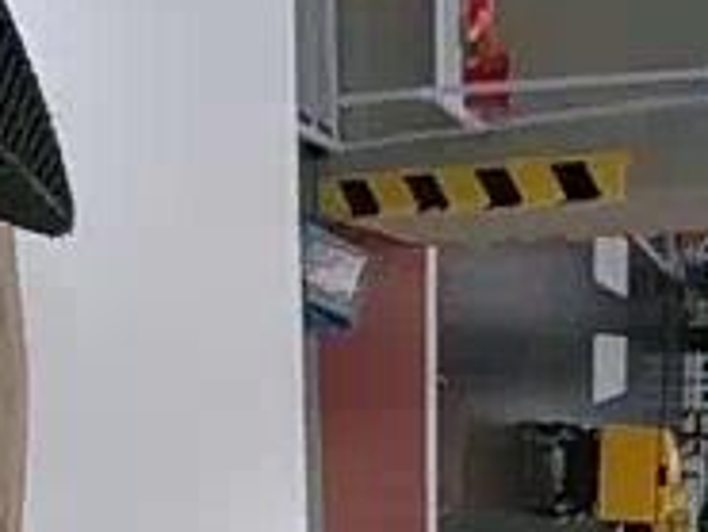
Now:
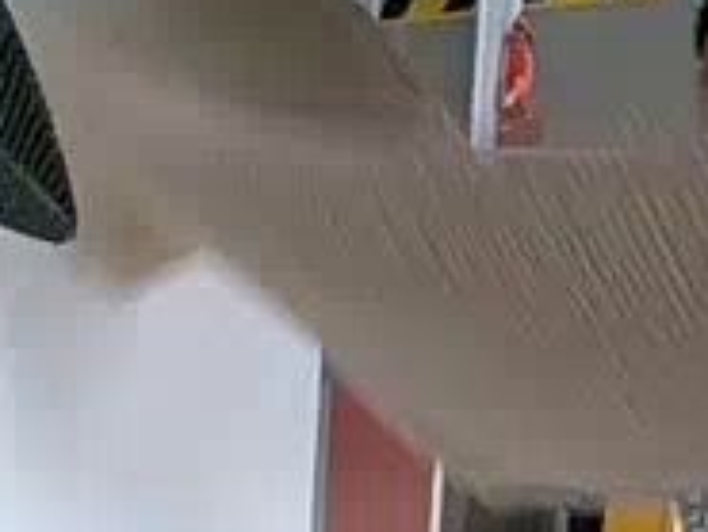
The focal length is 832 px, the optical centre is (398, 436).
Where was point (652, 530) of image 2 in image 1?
[648, 460]
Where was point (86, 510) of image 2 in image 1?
[70, 493]
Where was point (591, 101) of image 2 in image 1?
[557, 30]
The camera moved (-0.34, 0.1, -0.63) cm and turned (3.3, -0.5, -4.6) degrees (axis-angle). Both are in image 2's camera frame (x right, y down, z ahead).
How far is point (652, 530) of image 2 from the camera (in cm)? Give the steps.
Match in image 1: (648, 460)
Lens distortion: small
With the camera's turn undone = (648, 460) rotated by (-3.3, 0.5, 4.6) degrees = (652, 529)
Shift in y = 529 - 530 = -1 px, too small to triangulate
Depth ≈ 572.2 cm
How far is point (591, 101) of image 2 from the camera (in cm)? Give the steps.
Match in image 1: (557, 30)
Lens distortion: small
With the camera's turn undone = (557, 30) rotated by (-3.3, 0.5, 4.6) degrees = (590, 101)
Shift in x = 590 - 591 = -1 px, too small to triangulate
Depth ≈ 203.2 cm
